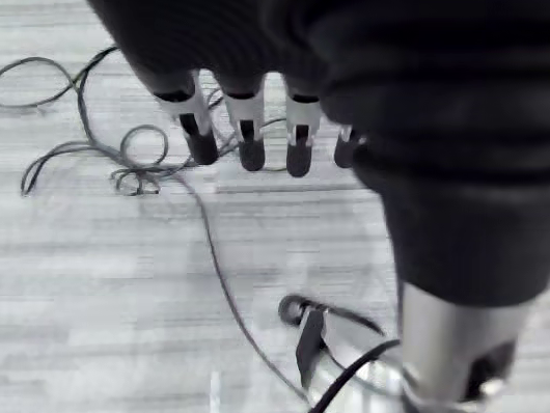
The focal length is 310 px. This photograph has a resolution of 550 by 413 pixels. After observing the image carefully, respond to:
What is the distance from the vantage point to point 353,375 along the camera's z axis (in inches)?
9.68

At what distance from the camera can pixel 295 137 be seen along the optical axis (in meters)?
0.169

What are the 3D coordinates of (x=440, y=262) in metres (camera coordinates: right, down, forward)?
(0.036, 0.012, 0.066)

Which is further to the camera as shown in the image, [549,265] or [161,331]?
[161,331]

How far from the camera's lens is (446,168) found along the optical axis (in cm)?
4.9

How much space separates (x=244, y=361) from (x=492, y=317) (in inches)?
20.41

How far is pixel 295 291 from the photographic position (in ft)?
1.800

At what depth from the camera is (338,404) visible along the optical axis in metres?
0.250

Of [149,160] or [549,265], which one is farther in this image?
[149,160]

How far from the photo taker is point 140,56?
88 millimetres

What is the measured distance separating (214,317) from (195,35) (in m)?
0.531

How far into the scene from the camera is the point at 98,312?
55.0 cm

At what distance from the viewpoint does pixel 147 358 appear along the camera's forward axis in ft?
1.741

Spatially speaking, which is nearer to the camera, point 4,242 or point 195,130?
point 195,130

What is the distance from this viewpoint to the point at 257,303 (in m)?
0.546

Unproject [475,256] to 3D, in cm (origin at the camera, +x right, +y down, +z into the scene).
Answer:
(4.1, 1.0, 6.2)

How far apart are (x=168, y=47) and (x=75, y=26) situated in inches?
30.22

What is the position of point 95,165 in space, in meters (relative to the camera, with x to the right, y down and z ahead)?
(-0.329, -0.074, 0.608)

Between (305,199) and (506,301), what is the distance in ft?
1.704

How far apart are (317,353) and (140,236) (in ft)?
1.304

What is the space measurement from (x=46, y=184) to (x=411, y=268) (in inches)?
27.28

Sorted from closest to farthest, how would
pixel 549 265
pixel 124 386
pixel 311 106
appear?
pixel 549 265 → pixel 311 106 → pixel 124 386

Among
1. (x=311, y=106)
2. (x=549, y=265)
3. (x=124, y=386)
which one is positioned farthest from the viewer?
(x=124, y=386)
